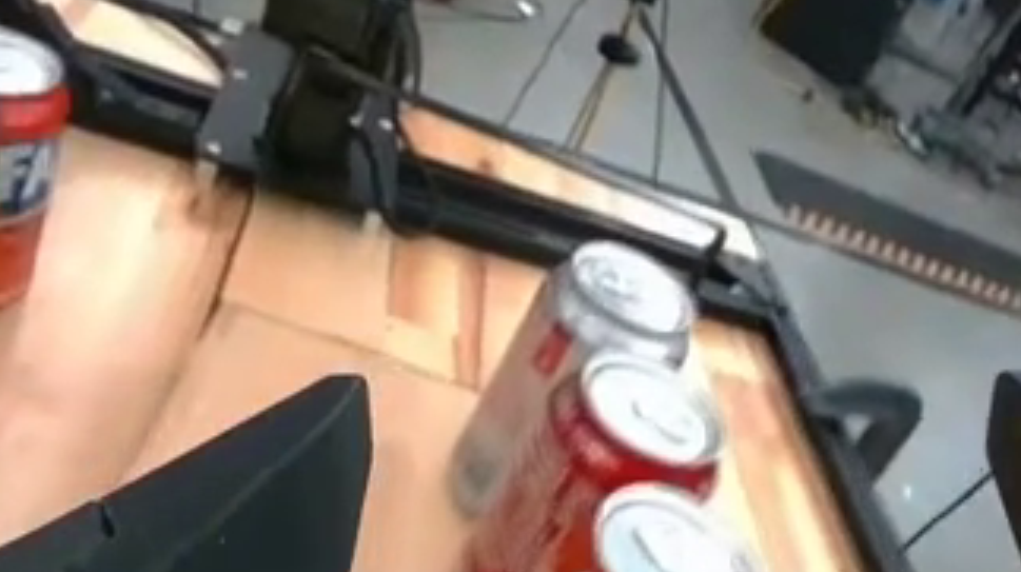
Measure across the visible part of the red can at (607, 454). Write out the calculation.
Physical size ~ 10.5 cm
Endpoints: (463, 556), (696, 393)
Apparent size = sqrt((696 - 463)**2 + (556 - 393)**2) = 284 px
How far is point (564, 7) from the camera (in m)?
3.849
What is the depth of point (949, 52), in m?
4.963
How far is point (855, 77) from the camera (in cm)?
461.6
